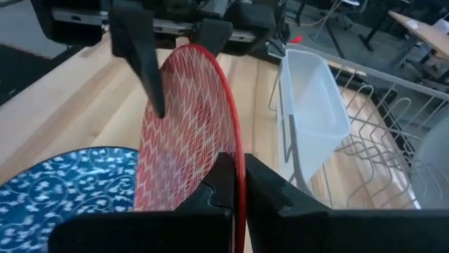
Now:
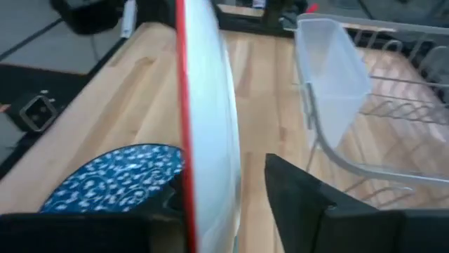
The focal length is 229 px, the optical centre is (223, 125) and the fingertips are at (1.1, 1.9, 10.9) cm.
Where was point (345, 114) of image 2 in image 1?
[323, 152]
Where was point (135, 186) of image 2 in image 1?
[98, 193]
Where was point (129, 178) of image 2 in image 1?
[93, 184]
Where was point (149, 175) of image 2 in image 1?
[117, 182]
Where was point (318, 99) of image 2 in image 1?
[299, 133]
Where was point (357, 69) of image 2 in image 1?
[338, 109]
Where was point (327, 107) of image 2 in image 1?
[305, 142]
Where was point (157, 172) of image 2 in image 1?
[126, 180]
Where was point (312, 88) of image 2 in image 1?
[293, 120]
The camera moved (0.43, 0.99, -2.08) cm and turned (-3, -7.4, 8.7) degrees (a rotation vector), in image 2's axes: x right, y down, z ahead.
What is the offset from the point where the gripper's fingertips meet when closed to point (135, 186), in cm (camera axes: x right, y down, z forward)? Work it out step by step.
Match in image 1: (98, 193)
Lens distortion: too large to triangulate
Estimated depth ≈ 28.5 cm
Right of the camera = (x − centre x) × depth ÷ focal length = (135 − 223) × 28.5 ÷ 229 = -11.0 cm
Down from the camera = (y − centre y) × depth ÷ focal length = (186 − 125) × 28.5 ÷ 229 = 7.6 cm
From the fingertips = (right, down, depth) − fingertips = (-11.0, 7.6, 28.5) − (1.1, 1.9, 10.9) = (-12.1, 5.7, 17.6) cm
Between the fingers? no
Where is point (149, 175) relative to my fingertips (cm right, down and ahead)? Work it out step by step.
Match in image 1: (117, 182)
Lens distortion: too large to triangulate
Estimated depth ≈ 29.6 cm
Right of the camera = (x − centre x) × depth ÷ focal length = (149 − 223) × 29.6 ÷ 229 = -9.6 cm
Down from the camera = (y − centre y) × depth ÷ focal length = (175 − 125) × 29.6 ÷ 229 = 6.5 cm
From the fingertips = (right, down, depth) − fingertips = (-9.6, 6.5, 29.6) − (1.1, 1.9, 10.9) = (-10.7, 4.6, 18.7) cm
Between the fingers? no
